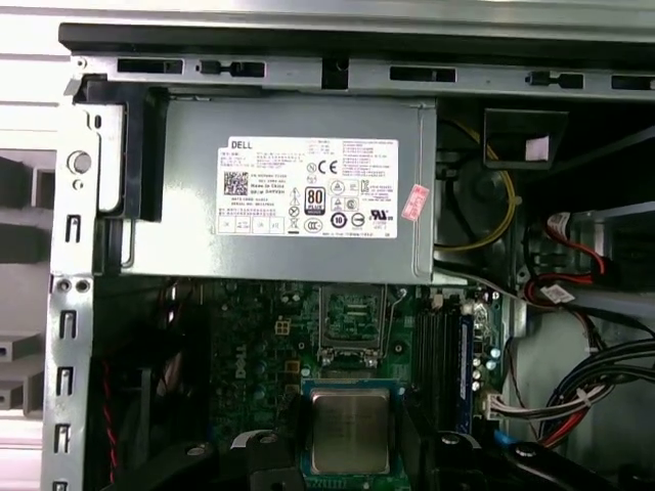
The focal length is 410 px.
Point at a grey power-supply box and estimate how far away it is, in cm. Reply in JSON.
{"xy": [276, 204], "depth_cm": 17.4}
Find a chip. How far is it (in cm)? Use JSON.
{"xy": [350, 429], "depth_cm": 15.2}
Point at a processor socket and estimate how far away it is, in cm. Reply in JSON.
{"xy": [352, 317], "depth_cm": 31.4}
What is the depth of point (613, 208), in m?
0.22
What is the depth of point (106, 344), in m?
0.17
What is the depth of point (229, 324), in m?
0.31
